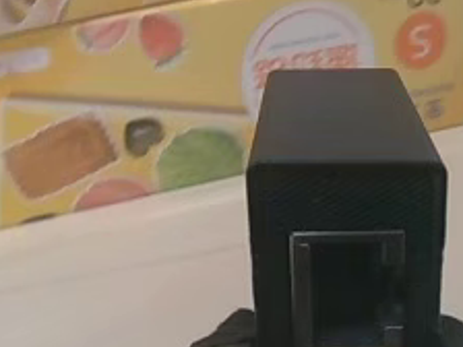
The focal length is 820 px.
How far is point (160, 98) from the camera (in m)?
0.257
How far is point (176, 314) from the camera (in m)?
0.212
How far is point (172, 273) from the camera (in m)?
0.230
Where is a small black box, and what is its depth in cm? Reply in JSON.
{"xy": [346, 172], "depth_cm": 7.6}
